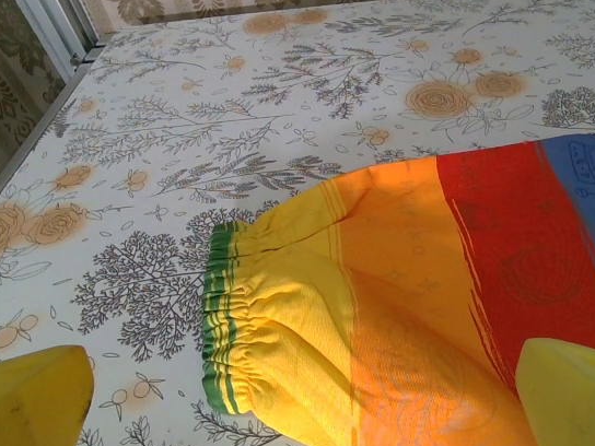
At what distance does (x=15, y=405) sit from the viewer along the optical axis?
7.3cm

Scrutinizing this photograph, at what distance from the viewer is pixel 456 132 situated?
0.25 meters

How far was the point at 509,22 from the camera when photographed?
0.32 meters

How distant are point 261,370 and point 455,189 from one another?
129mm

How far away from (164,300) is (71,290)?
51 millimetres

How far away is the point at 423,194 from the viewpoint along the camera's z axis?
8.41 inches

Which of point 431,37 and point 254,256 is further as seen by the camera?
point 431,37

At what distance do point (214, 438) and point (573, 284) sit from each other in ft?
0.50

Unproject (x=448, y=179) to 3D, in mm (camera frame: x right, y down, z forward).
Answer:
(77, -22, 216)

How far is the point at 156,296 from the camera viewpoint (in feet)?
0.66

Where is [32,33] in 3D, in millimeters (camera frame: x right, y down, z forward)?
(-254, -182, 397)

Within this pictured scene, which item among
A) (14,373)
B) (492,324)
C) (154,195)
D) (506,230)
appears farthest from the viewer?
(154,195)

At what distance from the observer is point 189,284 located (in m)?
0.20

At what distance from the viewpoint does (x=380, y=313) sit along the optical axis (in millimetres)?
157

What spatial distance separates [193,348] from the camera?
182 mm

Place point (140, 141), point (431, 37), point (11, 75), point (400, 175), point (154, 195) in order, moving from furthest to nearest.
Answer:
point (11, 75)
point (431, 37)
point (140, 141)
point (154, 195)
point (400, 175)

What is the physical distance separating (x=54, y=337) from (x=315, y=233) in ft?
0.42

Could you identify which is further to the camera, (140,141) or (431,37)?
(431,37)

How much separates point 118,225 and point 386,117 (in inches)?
6.70

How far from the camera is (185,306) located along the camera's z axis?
19.5cm

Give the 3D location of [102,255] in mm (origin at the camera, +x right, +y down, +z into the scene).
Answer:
(-102, 17, 221)

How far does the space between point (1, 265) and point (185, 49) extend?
0.727 ft

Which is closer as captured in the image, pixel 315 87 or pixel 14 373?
pixel 14 373
